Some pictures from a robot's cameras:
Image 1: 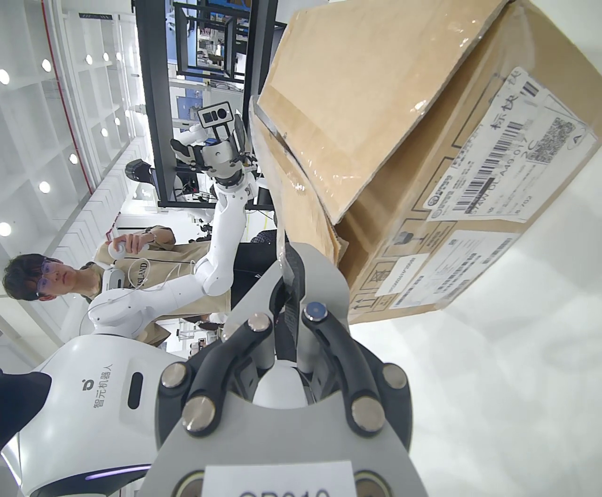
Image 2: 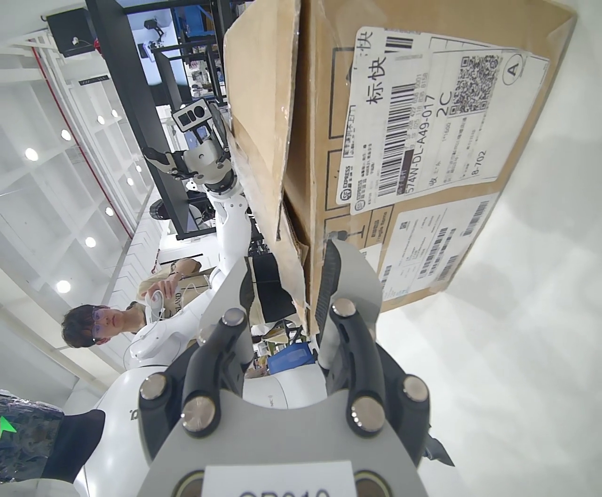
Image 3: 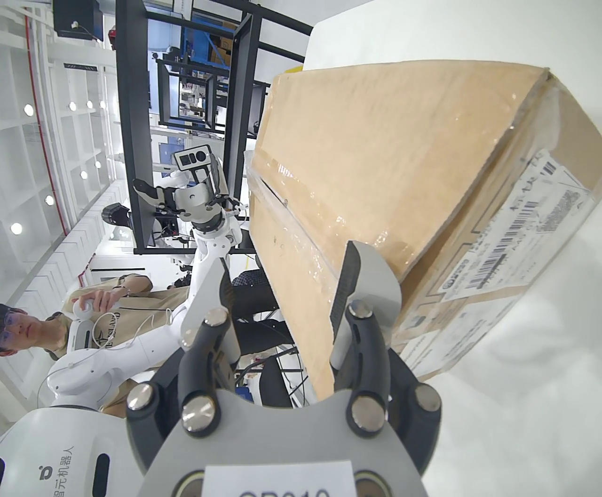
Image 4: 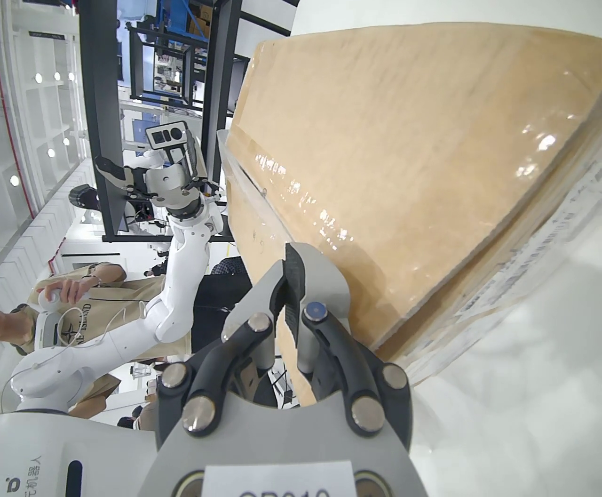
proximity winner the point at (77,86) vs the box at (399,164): the box at (399,164)
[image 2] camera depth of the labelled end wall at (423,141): 118 millimeters
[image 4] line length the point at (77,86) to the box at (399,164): 5902 millimeters
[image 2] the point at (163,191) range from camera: 799 millimeters
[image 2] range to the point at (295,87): 95 millimeters
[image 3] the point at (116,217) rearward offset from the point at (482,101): 1486 millimeters
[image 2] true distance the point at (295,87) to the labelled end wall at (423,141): 74 millimeters
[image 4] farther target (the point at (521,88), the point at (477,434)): the point at (477,434)
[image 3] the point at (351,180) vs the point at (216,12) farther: the point at (216,12)
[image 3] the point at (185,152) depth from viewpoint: 407 millimeters
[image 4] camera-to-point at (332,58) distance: 136 millimeters
